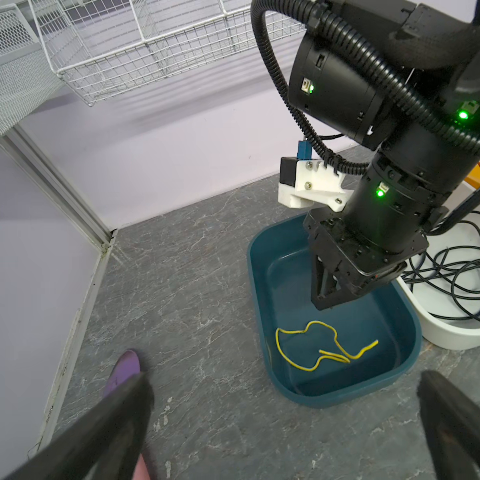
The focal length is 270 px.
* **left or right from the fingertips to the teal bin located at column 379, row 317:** right
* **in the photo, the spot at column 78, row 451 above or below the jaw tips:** below
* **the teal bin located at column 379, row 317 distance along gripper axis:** 8 inches
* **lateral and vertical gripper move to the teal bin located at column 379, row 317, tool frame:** right 5 inches / down 6 inches
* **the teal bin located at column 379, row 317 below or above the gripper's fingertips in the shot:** above
